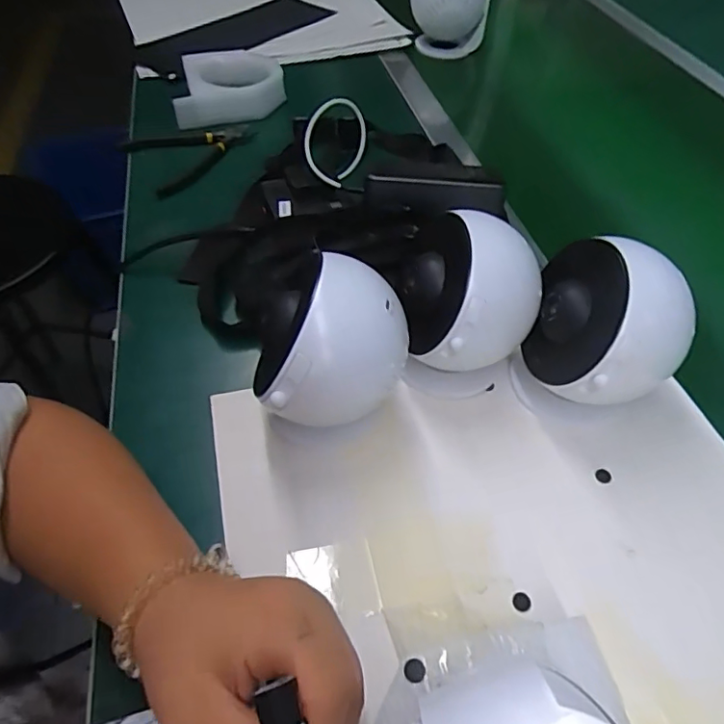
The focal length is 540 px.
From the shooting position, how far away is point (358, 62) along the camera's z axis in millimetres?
798

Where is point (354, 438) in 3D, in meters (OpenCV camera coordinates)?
(-0.005, 0.052, 0.371)

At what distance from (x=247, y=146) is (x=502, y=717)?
0.606 m

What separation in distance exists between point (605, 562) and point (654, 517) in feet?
0.158

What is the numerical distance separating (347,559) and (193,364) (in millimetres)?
210

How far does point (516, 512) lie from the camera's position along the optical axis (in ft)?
1.172

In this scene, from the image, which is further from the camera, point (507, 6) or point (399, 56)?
point (507, 6)

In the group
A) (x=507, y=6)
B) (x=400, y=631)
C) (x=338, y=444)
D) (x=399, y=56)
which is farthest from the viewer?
(x=507, y=6)

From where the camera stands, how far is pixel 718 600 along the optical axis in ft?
1.028

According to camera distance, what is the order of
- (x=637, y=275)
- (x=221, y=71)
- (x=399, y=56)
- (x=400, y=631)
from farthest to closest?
(x=399, y=56) → (x=221, y=71) → (x=637, y=275) → (x=400, y=631)

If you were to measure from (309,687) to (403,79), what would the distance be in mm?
839

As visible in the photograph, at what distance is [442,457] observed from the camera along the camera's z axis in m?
0.376

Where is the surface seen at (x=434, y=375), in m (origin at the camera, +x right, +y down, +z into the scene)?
(0.053, 0.010, 0.398)

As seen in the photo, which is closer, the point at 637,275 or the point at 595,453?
the point at 637,275

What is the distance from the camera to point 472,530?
1.134 feet

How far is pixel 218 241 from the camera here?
1.632ft

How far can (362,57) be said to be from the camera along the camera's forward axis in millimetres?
795

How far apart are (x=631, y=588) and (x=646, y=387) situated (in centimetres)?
12.2

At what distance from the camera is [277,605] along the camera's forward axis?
0.676 ft

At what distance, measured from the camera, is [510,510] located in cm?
35.8

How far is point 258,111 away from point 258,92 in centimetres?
2.3

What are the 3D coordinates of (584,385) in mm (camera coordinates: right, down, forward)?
(137, 14, 334)

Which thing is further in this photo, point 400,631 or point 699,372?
point 699,372
